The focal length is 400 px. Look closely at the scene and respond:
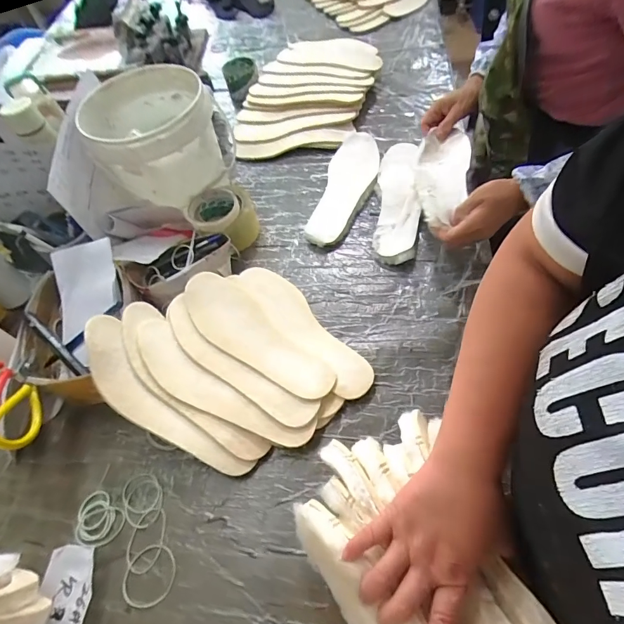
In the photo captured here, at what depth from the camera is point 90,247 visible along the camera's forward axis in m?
0.586

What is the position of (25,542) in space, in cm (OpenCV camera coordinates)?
(-35.0, 28.1, 49.1)

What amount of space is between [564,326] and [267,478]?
37.6 cm

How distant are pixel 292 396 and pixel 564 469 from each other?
33.6 cm

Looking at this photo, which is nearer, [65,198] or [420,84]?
[65,198]

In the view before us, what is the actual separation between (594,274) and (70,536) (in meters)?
0.606

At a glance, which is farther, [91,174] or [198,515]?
[91,174]

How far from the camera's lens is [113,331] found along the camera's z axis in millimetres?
514

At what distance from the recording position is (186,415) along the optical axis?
504 mm

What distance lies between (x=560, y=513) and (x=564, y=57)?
0.573m

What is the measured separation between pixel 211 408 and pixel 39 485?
0.827ft

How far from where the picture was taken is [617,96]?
1.802ft

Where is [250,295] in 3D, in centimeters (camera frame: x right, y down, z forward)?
(-9.3, -2.5, 60.9)

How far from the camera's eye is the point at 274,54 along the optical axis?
100.4cm

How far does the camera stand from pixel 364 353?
565 millimetres

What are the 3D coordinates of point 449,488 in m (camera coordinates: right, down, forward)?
(0.110, 0.141, 0.322)

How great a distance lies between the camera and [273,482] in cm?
49.3

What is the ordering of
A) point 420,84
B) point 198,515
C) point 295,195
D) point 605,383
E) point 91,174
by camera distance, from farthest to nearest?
point 420,84
point 295,195
point 91,174
point 198,515
point 605,383

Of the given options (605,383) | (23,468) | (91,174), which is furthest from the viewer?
(91,174)

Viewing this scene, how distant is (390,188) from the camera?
27.35 inches

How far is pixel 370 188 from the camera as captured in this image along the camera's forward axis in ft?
2.393

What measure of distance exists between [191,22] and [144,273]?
1.021m

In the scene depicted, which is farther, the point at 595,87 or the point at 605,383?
the point at 595,87
